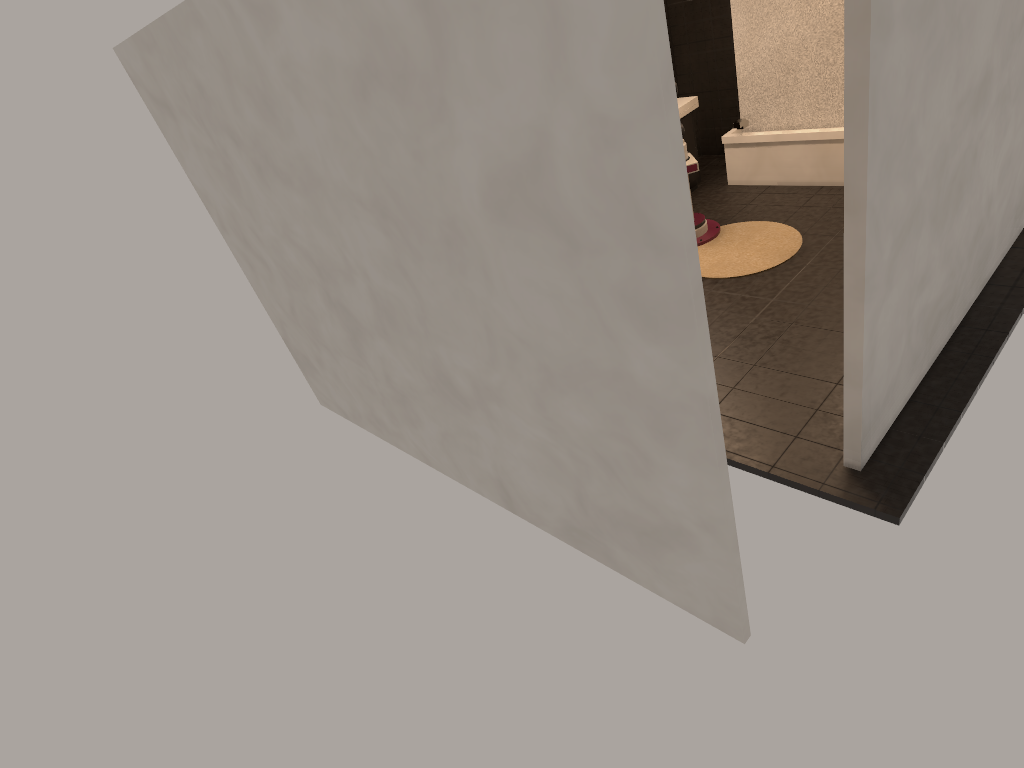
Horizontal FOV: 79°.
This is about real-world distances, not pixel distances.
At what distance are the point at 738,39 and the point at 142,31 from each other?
4.831 m

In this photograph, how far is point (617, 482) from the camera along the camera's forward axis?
2.445 m

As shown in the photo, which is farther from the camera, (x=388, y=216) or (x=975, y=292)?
(x=975, y=292)

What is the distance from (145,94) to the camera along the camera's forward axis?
3.702m

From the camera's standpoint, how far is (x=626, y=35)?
1326 millimetres

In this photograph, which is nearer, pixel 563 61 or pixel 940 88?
pixel 563 61

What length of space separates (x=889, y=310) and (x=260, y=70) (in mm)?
2856

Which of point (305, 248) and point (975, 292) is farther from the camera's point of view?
point (975, 292)

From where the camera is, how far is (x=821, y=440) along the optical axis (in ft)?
10.570

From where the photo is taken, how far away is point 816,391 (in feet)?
11.566

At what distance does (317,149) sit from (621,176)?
61.85 inches

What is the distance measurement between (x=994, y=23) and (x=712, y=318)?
2.145m

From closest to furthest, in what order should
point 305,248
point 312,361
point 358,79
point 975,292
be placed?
point 358,79 → point 305,248 → point 975,292 → point 312,361

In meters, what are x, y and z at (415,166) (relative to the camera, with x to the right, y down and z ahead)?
(-0.336, -0.758, 2.162)

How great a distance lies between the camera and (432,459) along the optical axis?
3.888 metres

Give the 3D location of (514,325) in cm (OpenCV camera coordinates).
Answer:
(0.9, -21.8, 230.8)

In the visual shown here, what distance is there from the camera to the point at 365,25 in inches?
75.25

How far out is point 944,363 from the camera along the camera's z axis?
341.0 centimetres

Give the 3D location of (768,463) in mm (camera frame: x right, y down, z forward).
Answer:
(1323, 410, 3201)

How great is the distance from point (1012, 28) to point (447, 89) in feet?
9.659

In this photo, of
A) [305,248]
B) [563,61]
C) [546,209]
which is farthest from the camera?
[305,248]

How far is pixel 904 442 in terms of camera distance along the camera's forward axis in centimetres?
305.6

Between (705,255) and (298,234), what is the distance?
11.034 feet
